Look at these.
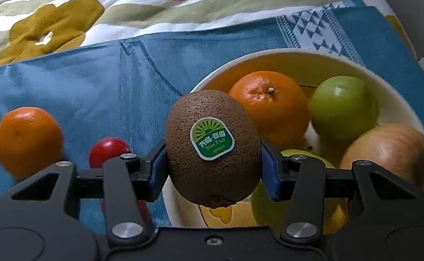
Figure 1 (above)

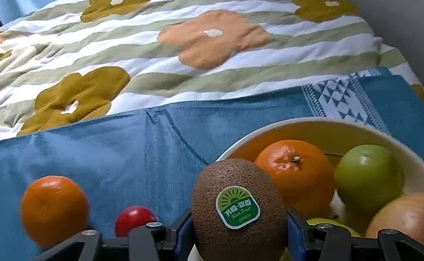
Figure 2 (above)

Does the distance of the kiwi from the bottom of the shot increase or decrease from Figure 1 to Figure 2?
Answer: decrease
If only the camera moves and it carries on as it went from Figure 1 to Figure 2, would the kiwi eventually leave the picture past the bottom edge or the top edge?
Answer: the bottom edge
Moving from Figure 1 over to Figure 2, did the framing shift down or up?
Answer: up
